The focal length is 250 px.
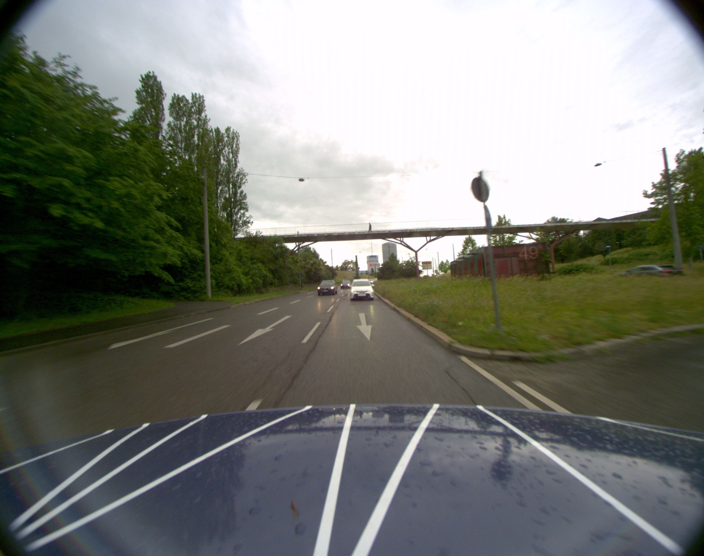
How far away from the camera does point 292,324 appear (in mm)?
9369

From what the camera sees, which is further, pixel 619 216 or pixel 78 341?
pixel 619 216

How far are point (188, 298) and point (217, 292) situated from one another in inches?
96.0

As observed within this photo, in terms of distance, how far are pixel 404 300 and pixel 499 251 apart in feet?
33.0

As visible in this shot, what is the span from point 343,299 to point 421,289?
21.4ft

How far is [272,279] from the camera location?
2935 centimetres

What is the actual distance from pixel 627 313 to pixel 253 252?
94.8 feet

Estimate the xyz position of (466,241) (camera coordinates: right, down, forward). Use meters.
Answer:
(32.48, -11.33, 70.79)

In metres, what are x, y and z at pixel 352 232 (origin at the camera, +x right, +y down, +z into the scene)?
(-0.18, -6.74, 34.70)

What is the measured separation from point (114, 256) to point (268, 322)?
24.9ft

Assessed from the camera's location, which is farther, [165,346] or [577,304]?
[577,304]

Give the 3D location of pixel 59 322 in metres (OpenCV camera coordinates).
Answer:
(-12.11, 1.70, 10.18)

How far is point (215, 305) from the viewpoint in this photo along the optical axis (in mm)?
17327

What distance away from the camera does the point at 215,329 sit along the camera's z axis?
9.19 meters

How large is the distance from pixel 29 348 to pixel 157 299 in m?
14.3

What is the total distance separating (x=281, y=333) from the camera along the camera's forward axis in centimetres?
801

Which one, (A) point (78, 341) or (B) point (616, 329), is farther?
(A) point (78, 341)

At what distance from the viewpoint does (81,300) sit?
43.4ft

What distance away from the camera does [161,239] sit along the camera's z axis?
11.6m

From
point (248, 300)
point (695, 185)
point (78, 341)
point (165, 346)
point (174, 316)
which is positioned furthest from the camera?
point (695, 185)

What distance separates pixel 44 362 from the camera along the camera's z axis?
5.72m

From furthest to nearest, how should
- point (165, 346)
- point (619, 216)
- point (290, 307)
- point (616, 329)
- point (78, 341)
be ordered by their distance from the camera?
point (619, 216), point (290, 307), point (78, 341), point (165, 346), point (616, 329)

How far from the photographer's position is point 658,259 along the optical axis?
4025 cm
